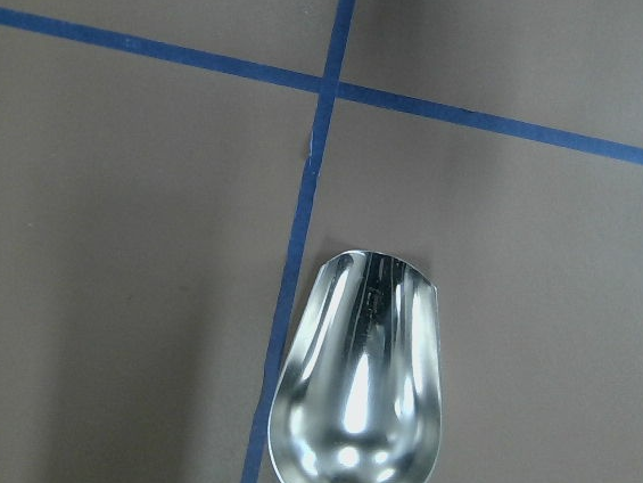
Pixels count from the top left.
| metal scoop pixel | (356, 391) |
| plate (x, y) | Not in view. |
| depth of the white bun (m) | No white bun in view. |
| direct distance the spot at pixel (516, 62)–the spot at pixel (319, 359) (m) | 0.225 |
